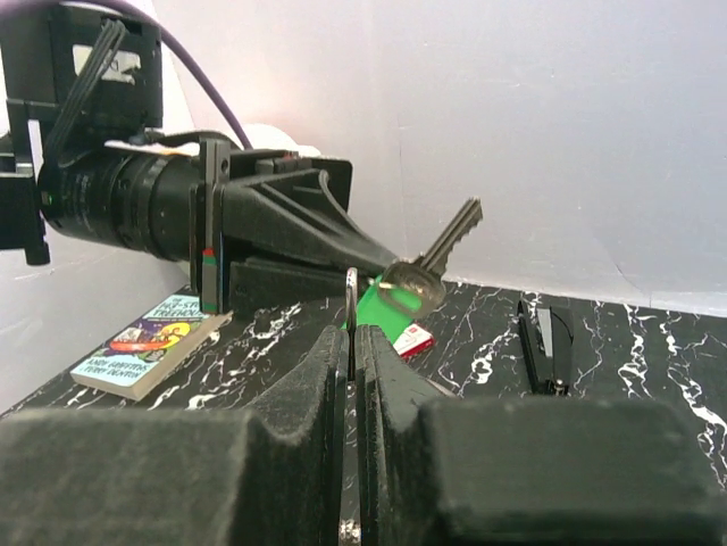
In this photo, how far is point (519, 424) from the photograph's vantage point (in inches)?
1.28

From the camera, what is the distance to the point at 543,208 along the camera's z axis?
1.975 ft

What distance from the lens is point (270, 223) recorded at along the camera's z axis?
0.603 ft

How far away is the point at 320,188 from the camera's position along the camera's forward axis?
243mm

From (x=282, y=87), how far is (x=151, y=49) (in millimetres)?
520

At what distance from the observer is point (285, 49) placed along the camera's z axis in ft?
2.214

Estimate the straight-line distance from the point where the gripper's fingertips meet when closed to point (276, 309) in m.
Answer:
0.573

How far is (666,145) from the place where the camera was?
0.502 m

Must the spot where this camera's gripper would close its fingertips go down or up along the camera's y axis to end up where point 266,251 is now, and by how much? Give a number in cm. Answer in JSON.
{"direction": "up", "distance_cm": 2.8}

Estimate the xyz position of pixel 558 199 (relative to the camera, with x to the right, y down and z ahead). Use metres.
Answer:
(0.256, -0.102, 0.587)

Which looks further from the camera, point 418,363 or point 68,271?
point 68,271

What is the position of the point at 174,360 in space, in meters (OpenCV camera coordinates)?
(-0.262, 0.114, 0.614)

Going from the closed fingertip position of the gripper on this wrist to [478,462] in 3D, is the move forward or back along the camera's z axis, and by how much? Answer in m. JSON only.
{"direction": "back", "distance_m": 0.116}

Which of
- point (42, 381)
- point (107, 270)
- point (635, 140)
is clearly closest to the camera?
point (635, 140)

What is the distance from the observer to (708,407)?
43.0cm

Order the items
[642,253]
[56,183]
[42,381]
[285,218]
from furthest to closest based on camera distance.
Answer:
1. [42,381]
2. [642,253]
3. [56,183]
4. [285,218]

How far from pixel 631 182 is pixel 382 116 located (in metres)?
0.341

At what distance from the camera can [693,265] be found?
54.5cm

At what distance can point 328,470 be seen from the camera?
84 millimetres

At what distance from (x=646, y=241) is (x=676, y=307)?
0.094 m

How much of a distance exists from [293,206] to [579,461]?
183mm

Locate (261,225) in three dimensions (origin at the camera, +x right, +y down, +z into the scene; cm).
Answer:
(-4.2, -2.1, 18.5)

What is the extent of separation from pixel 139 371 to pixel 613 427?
0.645 meters

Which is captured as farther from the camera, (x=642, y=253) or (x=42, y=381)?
(x=42, y=381)

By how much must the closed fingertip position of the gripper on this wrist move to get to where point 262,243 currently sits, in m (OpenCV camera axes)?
(-0.034, -0.031, 0.038)

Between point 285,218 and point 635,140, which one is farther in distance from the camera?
point 635,140

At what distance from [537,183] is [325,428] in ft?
1.908
